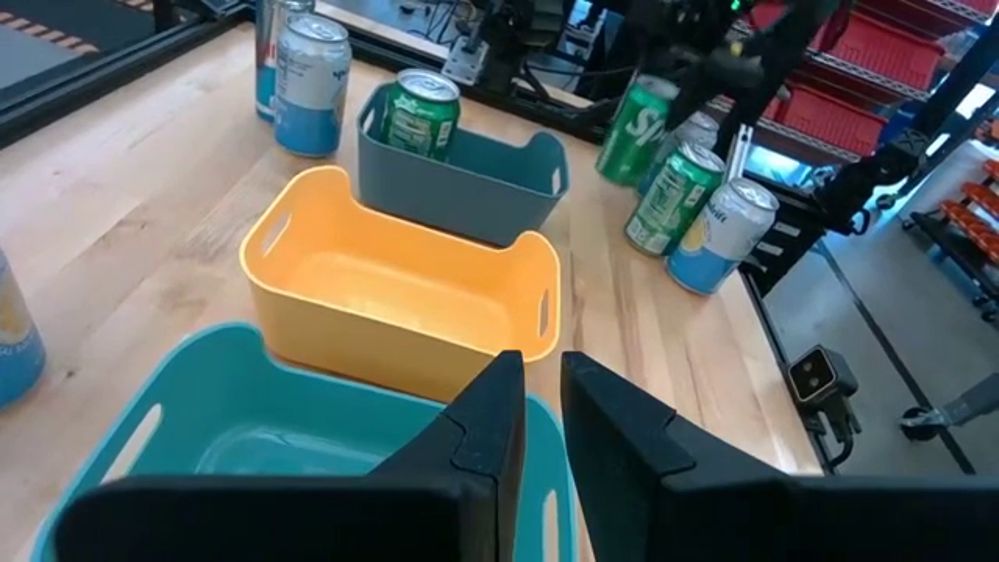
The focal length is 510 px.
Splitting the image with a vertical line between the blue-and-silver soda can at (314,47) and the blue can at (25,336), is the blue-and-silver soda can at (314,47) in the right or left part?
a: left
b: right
b: right
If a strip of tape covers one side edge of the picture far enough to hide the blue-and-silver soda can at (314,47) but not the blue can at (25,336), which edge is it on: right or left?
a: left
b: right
b: right
